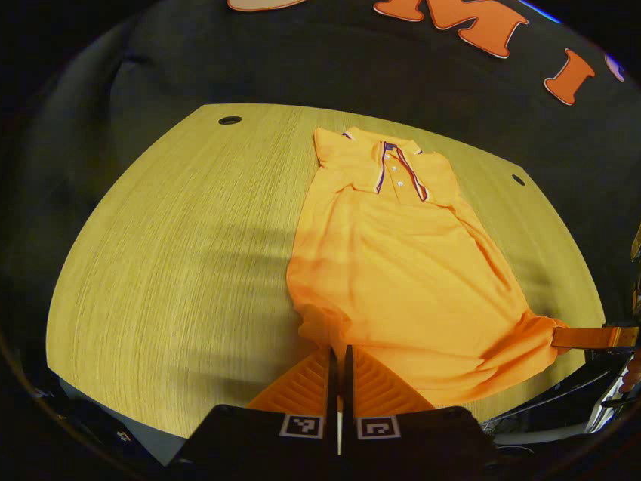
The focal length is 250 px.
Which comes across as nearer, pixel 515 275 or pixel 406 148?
pixel 515 275

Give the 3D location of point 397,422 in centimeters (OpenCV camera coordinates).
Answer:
(2.5, 7.1, 5.8)

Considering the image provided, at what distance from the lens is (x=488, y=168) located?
55.0 centimetres

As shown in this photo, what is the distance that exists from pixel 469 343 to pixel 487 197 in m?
0.385

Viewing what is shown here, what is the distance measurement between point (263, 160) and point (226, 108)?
35.5 cm

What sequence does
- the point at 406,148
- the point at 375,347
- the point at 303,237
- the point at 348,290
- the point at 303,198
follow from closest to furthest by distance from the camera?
1. the point at 375,347
2. the point at 348,290
3. the point at 303,237
4. the point at 303,198
5. the point at 406,148

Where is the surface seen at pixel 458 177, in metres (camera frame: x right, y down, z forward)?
(0.308, -0.166, 0.466)

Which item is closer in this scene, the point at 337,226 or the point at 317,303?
the point at 317,303

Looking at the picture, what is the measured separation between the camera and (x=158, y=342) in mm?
191

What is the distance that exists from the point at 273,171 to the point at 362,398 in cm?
37.9

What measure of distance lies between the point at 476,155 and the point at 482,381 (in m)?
0.705

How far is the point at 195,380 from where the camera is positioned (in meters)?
0.175

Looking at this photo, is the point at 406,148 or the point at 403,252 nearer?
the point at 403,252

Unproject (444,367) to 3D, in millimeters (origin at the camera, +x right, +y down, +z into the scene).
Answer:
(129, 152, 198)

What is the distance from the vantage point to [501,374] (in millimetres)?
174

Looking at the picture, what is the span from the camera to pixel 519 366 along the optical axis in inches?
6.71

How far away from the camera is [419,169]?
43.6 centimetres

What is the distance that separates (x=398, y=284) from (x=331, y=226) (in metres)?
0.120

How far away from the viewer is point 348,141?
1.520 feet

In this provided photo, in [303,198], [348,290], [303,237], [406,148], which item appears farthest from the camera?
[406,148]

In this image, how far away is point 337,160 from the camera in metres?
0.414

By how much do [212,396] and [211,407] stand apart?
15mm

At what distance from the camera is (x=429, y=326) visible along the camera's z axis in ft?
0.788
